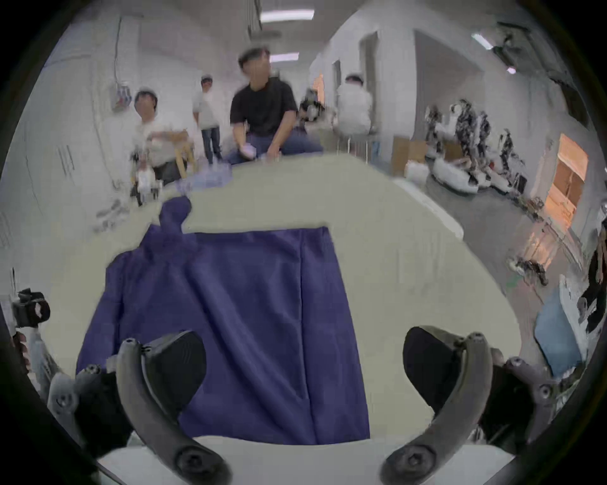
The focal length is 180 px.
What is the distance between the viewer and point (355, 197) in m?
0.539

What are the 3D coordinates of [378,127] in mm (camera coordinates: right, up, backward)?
(1191, 1852, -2322)

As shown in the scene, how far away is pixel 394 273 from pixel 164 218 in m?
0.723

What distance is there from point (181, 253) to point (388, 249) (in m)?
0.491

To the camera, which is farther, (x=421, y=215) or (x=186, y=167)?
(x=186, y=167)

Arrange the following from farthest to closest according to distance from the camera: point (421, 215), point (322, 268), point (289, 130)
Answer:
point (289, 130)
point (421, 215)
point (322, 268)

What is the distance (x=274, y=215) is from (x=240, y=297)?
0.269 meters

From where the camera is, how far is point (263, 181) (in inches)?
28.93

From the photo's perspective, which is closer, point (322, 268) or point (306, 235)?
point (322, 268)

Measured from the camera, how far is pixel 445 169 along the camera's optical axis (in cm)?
160.5

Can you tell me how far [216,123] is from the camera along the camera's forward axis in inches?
95.94

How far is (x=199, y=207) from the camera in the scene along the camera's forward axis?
0.608 meters

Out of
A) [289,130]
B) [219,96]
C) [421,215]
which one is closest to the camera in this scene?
[421,215]

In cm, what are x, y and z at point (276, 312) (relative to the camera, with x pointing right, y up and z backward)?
(-4.2, -10.8, -26.6)

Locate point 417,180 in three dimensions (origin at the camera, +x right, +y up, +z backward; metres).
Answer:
(1.463, 0.807, -1.914)

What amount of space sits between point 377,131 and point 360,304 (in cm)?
305.5

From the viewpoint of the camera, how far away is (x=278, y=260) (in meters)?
0.350

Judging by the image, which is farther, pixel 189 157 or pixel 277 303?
pixel 189 157

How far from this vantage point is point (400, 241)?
1.204 ft

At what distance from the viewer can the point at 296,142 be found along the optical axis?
1095mm

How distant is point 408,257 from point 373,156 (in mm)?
2990

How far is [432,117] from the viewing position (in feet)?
7.892

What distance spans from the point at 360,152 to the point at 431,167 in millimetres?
1020
